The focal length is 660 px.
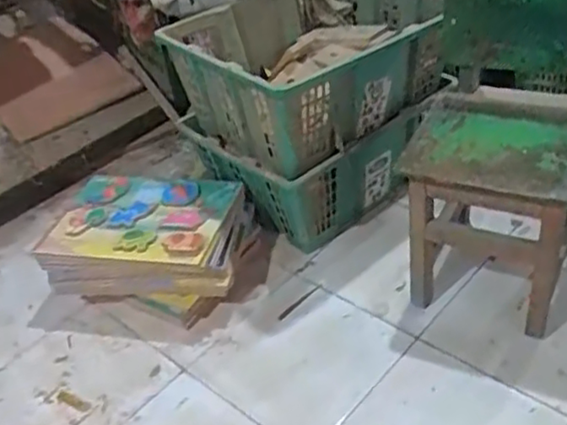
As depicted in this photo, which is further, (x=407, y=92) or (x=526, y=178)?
(x=407, y=92)

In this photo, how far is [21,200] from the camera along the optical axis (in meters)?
1.639

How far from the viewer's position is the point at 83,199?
1.417 m

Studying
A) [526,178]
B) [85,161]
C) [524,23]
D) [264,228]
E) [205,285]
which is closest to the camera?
[526,178]

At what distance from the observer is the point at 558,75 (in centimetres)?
112.6

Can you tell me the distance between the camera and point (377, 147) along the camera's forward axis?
134.3 cm

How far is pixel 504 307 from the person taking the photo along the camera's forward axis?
3.877 feet

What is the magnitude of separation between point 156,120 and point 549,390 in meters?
1.201

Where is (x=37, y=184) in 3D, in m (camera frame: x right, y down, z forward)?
(-0.626, -0.072, 1.715)

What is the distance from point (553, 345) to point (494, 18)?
576mm

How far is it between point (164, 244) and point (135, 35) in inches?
27.69

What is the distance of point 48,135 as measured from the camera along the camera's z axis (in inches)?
69.40

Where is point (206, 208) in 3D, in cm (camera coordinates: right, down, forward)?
(-14.9, -0.7, 129.2)

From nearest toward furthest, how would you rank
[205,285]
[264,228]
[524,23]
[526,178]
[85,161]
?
1. [526,178]
2. [524,23]
3. [205,285]
4. [264,228]
5. [85,161]

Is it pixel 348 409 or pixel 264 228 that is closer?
pixel 348 409

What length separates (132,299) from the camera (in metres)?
1.306

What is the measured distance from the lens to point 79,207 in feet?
4.569

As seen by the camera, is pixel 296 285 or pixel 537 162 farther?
pixel 296 285

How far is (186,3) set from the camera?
1.458 m

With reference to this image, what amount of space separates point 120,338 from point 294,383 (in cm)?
36.6

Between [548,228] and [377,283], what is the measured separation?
0.368 m

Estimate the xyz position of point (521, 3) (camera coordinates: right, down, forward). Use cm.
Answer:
(40.4, -35.6, 111.9)

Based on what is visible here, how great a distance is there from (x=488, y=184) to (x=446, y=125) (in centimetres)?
16.4
